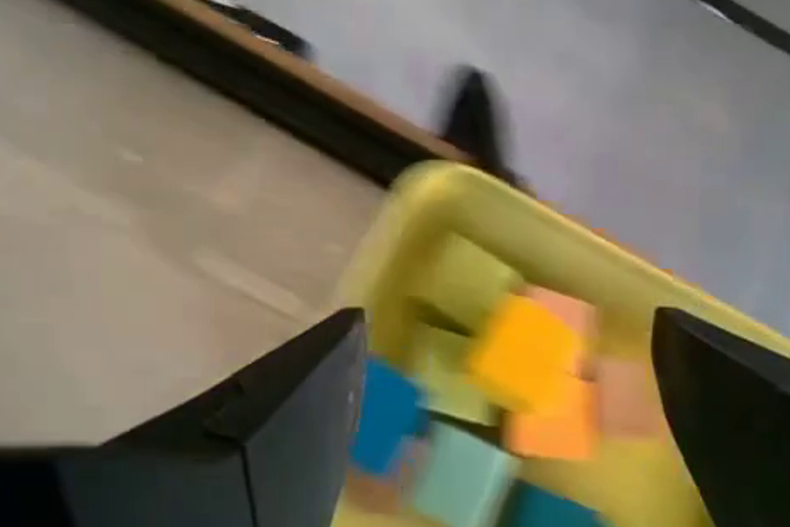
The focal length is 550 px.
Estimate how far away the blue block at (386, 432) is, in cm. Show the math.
Physical size ~ 3.0 cm
Endpoints: (379, 474), (397, 373)
Size in pixels = sqrt((397 - 379)**2 + (474 - 373)**2) = 103 px
Depth = focal length * physical size / size in pixels = 550 * 3.0 / 103 = 16.0 cm
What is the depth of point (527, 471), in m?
0.223
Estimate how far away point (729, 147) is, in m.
1.360
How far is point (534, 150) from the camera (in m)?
1.237
